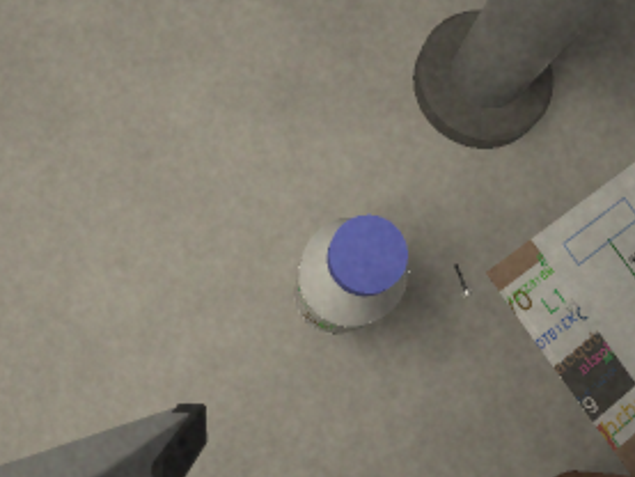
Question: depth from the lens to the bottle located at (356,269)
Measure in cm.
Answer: 25.1

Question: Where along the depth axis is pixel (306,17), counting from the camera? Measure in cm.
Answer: 43.1

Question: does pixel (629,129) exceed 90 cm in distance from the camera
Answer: nope

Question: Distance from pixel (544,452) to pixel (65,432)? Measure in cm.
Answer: 27.0

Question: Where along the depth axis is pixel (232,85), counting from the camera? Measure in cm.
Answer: 42.0

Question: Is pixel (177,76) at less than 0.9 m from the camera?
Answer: yep

